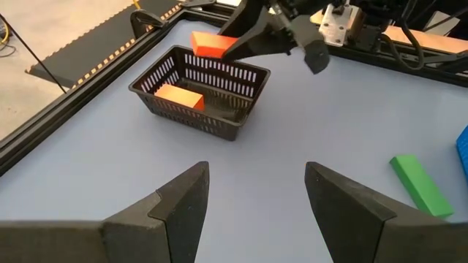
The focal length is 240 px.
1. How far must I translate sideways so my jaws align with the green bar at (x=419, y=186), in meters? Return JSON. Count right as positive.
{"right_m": 0.197}
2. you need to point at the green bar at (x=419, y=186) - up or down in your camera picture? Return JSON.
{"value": "down"}
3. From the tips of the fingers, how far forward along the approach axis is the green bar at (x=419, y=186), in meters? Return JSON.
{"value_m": 0.133}
